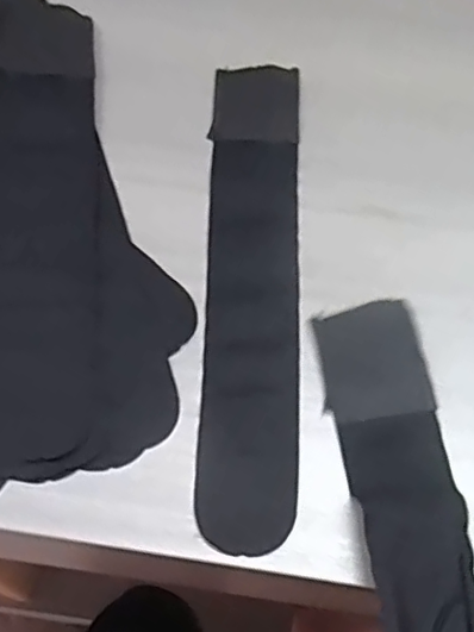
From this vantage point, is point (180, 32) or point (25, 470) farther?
point (180, 32)

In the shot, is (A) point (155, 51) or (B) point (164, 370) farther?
(A) point (155, 51)

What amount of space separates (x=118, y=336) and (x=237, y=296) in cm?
9.4

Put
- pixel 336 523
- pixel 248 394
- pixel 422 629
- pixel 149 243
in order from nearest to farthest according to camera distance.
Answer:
1. pixel 422 629
2. pixel 336 523
3. pixel 248 394
4. pixel 149 243

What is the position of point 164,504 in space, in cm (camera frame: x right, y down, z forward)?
(-4.6, 12.1, 43.9)

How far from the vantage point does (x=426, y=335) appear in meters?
0.505

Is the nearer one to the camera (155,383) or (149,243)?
(155,383)

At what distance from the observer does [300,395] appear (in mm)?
480

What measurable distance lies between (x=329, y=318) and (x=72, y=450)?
20.5cm

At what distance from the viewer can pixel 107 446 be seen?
45.4 cm

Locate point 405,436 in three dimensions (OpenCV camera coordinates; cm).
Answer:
(11.5, 8.2, 46.7)

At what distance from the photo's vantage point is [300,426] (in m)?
0.468

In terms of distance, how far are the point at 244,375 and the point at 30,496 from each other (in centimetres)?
16.3

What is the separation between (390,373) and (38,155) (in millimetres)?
327

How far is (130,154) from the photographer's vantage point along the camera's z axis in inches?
22.86

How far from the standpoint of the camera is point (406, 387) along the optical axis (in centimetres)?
48.3

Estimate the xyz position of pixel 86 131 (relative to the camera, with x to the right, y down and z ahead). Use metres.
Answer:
(-0.125, -0.152, 0.587)

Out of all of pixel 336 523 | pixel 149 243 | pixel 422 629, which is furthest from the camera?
pixel 149 243

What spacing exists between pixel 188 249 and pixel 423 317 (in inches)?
7.30

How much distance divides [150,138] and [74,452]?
0.909 ft

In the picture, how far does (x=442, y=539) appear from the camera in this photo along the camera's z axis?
1.365 ft

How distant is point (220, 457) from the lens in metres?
0.457

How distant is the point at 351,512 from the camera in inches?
17.36
